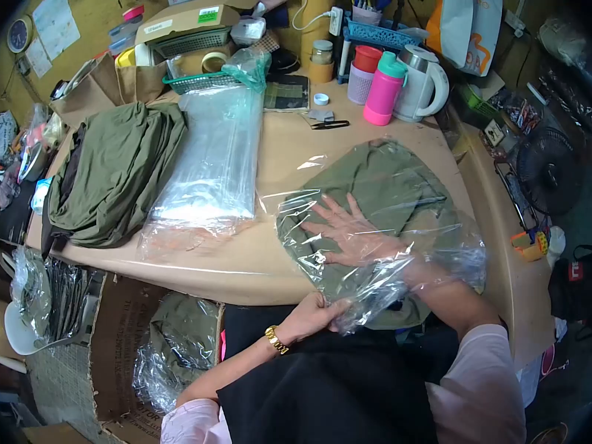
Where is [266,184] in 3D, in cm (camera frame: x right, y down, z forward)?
(-6.0, -7.7, 45.7)

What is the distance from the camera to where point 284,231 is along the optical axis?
1.276ft

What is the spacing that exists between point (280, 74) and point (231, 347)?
0.792 metres

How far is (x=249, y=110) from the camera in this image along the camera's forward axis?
525 millimetres

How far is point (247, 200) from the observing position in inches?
16.95

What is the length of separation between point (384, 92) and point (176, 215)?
546 mm

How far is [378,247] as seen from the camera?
1.185 ft

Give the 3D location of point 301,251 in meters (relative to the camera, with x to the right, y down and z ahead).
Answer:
(0.009, 0.048, 0.375)

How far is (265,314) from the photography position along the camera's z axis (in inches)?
16.57

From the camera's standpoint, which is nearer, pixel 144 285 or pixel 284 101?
pixel 284 101

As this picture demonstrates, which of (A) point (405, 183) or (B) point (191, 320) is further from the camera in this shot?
(B) point (191, 320)

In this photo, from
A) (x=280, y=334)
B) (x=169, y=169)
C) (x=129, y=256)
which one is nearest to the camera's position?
(x=280, y=334)

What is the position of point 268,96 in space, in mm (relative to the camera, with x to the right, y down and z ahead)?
(-77, -355, 569)

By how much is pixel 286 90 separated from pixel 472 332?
27.91 inches

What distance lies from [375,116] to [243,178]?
37.5cm

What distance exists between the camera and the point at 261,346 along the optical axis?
30.2cm

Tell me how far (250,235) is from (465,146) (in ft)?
2.509

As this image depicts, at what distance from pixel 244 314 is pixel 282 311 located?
81mm

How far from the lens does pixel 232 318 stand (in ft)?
1.431

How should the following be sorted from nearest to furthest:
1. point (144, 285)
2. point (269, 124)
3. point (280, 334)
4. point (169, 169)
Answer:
point (280, 334)
point (169, 169)
point (269, 124)
point (144, 285)

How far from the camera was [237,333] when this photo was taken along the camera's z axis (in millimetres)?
419

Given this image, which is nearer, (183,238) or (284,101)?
(183,238)

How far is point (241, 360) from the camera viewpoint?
11.66 inches
